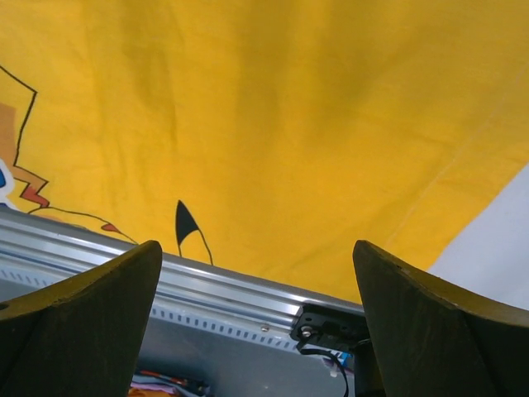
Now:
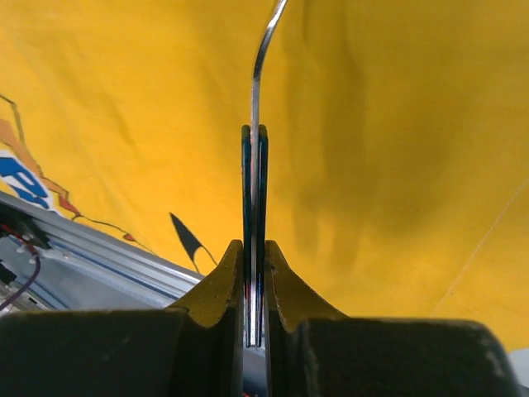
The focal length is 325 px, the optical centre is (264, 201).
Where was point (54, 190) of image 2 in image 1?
[22, 180]
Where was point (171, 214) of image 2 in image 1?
[179, 201]
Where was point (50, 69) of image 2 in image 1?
[117, 72]
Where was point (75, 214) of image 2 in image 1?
[40, 206]
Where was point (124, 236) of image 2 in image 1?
[102, 227]
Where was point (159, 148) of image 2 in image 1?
[200, 146]
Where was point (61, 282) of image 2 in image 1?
out of view
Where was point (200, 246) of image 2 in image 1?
[196, 229]
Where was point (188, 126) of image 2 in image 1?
[238, 132]
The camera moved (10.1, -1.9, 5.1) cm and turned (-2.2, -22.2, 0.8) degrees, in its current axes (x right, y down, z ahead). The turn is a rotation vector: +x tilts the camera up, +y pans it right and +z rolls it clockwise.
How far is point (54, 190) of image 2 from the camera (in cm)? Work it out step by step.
Match in image 1: (22, 180)
Lens distortion: small
Corrected for the turn = (22, 180) rotated by (2.2, 22.2, -0.8) degrees = (179, 174)
Parallax in x = 179 - 54 = 125 px
Pixels from centre = 179 - 264 = -85 px
Depth = (focal length * move right - pixels from centre * move ahead) / parallax = (325 * 10.1 - (-85) * 5.1) / 125 = (3282.5 - (-433.5)) / 125 = 3716 / 125 = 29.7 cm
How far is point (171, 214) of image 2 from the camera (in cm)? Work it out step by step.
Match in image 1: (179, 201)
Lens distortion: small
Corrected for the turn = (179, 201) rotated by (2.2, 22.2, -0.8) degrees = (307, 189)
Parallax in x = 307 - 171 = 136 px
Pixels from centre = 307 - 264 = 43 px
Depth = (focal length * move right - pixels from centre * move ahead) / parallax = (325 * 10.1 - 43 * 5.1) / 136 = (3282.5 - 219.3) / 136 = 3063.2 / 136 = 22.5 cm
